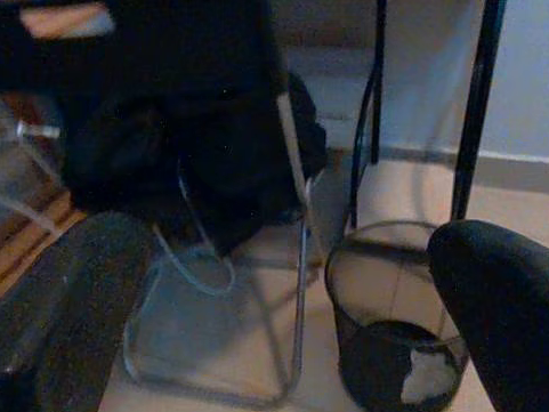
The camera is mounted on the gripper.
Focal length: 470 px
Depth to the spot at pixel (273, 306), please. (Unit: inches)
approximately 38.6 inches
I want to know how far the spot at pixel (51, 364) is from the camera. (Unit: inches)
approximately 2.4 inches
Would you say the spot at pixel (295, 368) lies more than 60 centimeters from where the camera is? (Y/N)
Y
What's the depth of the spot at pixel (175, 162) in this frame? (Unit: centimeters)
approximately 66.8 centimeters
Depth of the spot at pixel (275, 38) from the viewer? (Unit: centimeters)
approximately 44.3 centimeters
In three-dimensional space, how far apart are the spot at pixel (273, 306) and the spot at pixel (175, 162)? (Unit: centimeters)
approximately 44.0 centimeters
